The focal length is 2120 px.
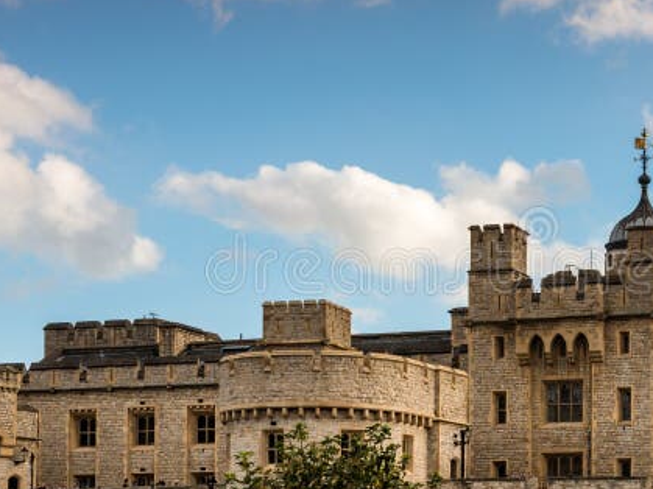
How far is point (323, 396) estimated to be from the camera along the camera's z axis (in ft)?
219

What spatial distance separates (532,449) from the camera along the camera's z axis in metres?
75.4

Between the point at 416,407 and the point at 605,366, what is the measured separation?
8762 millimetres

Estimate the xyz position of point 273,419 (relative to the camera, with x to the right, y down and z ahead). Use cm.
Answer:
(-167, 555, 6717)

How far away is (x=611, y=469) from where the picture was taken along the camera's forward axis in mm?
73736

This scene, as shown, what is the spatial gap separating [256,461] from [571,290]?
1477 cm

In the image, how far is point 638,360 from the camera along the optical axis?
244 feet

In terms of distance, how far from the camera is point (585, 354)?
75.4 meters

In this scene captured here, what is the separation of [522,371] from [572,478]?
28.2 feet

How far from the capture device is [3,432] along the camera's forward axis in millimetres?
77162

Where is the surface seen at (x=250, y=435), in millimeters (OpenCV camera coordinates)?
(-2429, 6082, 67652)

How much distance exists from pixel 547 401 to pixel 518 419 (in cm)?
127

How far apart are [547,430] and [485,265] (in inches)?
253

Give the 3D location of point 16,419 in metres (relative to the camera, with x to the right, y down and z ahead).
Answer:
(-11.41, 6.46, 78.72)

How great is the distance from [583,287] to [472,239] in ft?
15.7

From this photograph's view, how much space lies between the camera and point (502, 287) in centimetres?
7651

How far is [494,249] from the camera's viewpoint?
77.1 metres

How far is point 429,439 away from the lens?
233 ft
